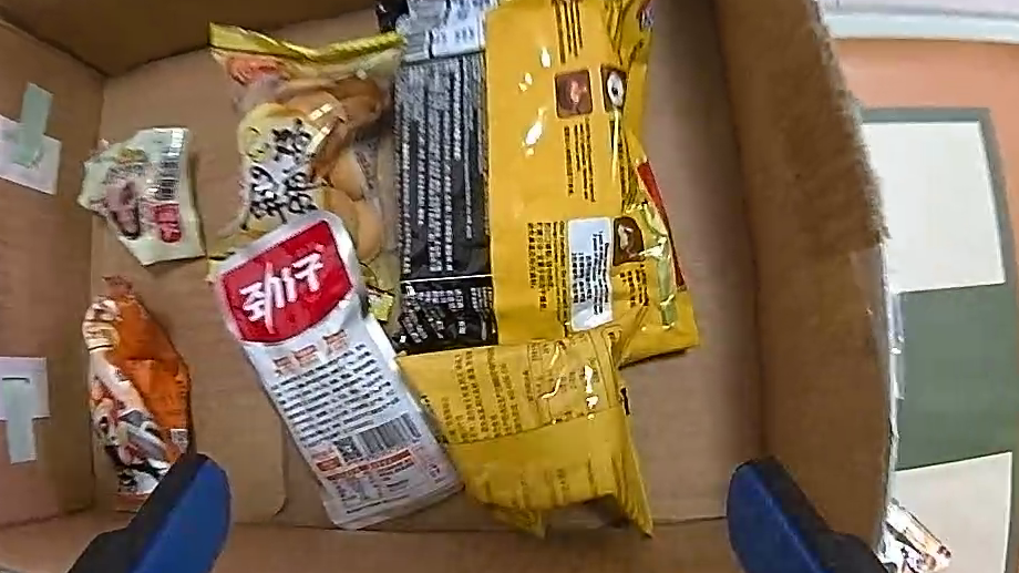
Is pulling the yellow pack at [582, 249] to the left in the photo a way to move it away from the white packet at [292, 289]?
no

In the camera view, does sliding the white packet at [292, 289] toward the yellow packet at [533, 420] mean moving it right or left?
right

